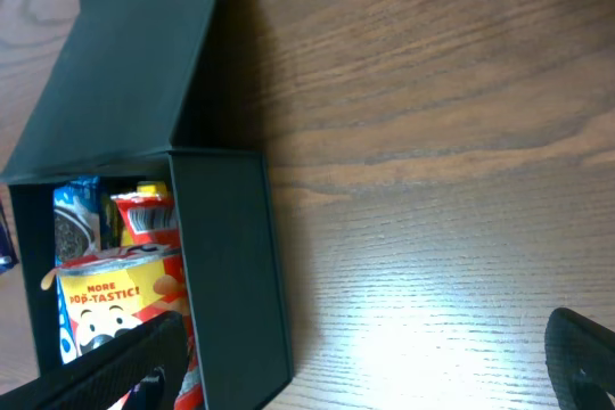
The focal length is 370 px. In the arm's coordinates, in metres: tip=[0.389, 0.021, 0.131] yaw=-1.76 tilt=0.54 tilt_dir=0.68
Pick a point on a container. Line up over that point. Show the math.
Container: at (222, 262)
Where the gripper would land: (459, 242)
Gap right in the image ≈ -0.138 m
Gap up in the image ≈ -0.015 m
Image right, in the arm's axes = (cos(yaw), sin(yaw)) = (cos(-1.76), sin(-1.76)) = (-0.188, -0.982)
Image up, in the arm's axes = (-sin(yaw), cos(yaw)) = (0.982, -0.188)
Move = gap right × image right + gap up × image up = -0.138 × (-0.188, -0.982) + (-0.015) × (0.982, -0.188) = (0.011, 0.138) m
New position = tip + move = (0.389, 0.021) + (0.011, 0.138) = (0.400, 0.159) m
Distance to move = √(0.011² + 0.138²) = 0.138 m
Lined up already (within 0.02 m)? 0.138 ≥ 0.02, so no
